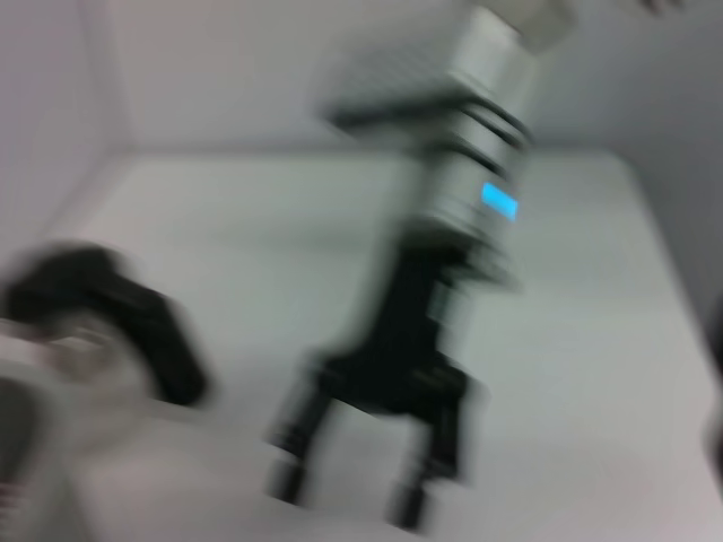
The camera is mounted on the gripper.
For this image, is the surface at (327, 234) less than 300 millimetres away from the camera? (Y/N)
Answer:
N
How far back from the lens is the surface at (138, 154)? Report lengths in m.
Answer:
It's 0.806 metres away.
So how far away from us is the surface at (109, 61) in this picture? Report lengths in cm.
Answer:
I'd estimate 75.2 centimetres.
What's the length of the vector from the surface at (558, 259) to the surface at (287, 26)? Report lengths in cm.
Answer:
My estimate is 36.8 centimetres.
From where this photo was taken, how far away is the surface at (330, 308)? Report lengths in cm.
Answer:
Its depth is about 56.8 centimetres.
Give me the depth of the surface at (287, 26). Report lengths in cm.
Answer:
Maybe 72.1 centimetres.
